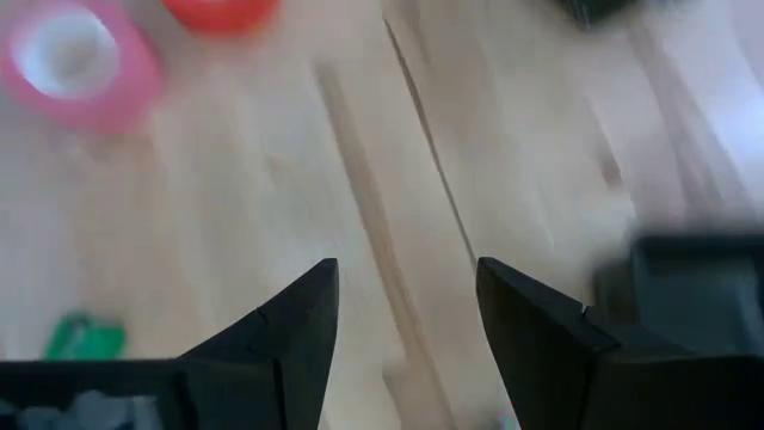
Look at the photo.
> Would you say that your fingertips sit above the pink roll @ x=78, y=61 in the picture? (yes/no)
No.
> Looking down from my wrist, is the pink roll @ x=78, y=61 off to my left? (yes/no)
Yes.
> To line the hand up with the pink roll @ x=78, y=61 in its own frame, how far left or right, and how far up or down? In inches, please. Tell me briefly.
Go 6.3 in to the left and 2.3 in up.
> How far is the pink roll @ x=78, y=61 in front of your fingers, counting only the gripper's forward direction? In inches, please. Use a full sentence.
The gripper's remaining advance to be level with the pink roll @ x=78, y=61 is 4.3 in.
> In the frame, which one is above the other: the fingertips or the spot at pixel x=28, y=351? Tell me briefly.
The fingertips appear above the spot at pixel x=28, y=351 in the frame.
